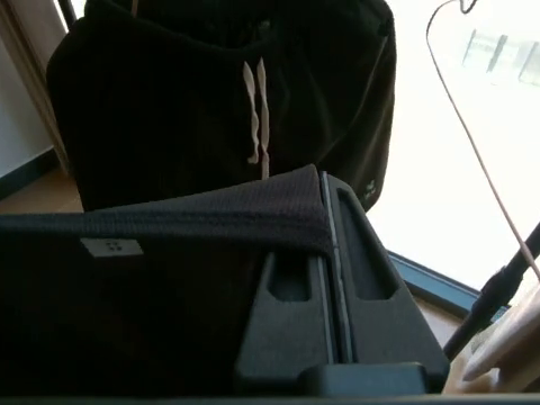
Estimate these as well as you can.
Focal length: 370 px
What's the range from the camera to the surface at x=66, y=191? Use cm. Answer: I'd estimate 180.0 cm.
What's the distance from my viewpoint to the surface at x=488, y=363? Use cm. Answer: The depth is 105.4 cm.
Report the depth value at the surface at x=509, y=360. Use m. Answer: About 1.019 m.
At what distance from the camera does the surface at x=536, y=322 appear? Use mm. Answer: Its depth is about 886 mm.
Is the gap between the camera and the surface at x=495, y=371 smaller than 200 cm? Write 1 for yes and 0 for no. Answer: 1
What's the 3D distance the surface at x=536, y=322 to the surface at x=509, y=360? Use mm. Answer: ~207 mm
